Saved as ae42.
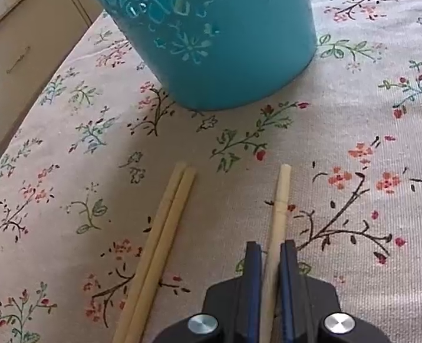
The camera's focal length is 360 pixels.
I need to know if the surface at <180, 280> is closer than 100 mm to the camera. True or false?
False.
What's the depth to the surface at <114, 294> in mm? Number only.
149
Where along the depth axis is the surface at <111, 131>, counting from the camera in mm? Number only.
229
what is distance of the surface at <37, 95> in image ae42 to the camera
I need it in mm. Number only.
1314
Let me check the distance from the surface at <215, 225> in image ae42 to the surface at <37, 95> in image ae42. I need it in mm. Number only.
1399
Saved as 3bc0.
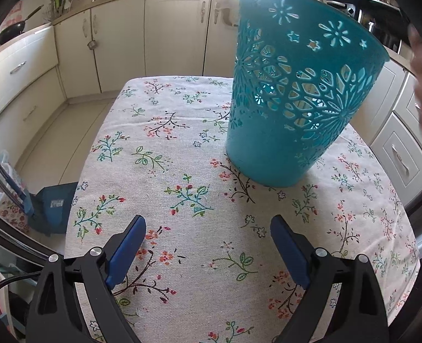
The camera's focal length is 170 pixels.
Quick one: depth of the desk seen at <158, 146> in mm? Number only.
173
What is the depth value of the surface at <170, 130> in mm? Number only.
193
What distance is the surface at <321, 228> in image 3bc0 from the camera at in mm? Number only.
135
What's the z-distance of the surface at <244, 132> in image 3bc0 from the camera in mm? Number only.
137
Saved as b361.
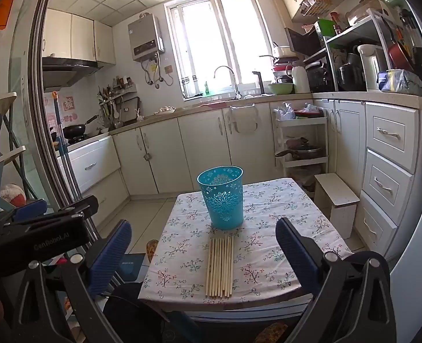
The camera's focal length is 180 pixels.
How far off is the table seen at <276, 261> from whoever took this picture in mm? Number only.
348
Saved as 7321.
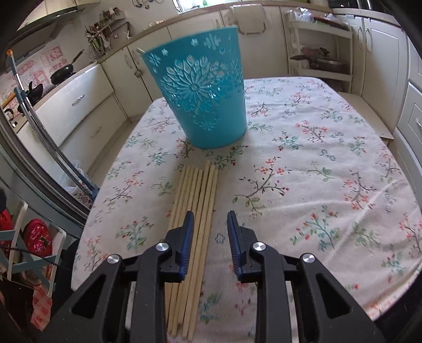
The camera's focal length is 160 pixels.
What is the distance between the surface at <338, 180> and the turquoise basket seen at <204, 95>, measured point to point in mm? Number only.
182
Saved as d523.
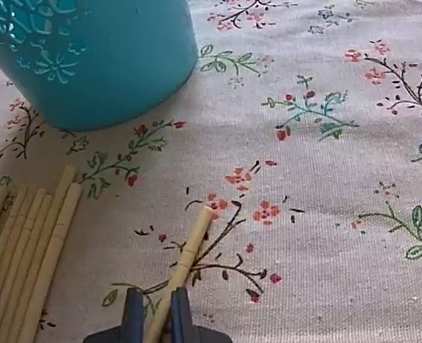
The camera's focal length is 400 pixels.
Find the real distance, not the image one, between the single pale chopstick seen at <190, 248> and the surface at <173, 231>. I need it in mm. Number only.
11
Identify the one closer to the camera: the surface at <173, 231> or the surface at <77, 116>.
surface at <173, 231>
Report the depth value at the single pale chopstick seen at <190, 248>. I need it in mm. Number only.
138
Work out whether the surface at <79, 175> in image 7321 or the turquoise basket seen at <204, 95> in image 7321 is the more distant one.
surface at <79, 175> in image 7321
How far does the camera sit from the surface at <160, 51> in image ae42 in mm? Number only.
171
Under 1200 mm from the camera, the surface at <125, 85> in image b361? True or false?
False.
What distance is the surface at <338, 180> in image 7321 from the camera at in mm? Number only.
145
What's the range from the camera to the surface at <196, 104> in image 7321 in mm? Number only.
174
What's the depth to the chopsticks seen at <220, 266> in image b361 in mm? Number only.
372
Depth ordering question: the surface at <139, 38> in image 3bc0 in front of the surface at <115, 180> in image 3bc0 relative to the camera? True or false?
False.
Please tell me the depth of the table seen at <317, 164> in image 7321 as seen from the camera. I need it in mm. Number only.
169
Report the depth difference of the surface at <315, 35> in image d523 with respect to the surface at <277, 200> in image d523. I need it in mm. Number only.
59
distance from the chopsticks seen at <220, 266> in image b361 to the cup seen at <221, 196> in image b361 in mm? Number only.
177
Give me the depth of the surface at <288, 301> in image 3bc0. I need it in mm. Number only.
91
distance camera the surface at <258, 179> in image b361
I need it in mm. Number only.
1465
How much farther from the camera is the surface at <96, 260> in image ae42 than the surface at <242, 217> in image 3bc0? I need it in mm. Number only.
29
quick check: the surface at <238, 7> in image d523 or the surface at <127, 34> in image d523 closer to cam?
surface at <127, 34> in image d523
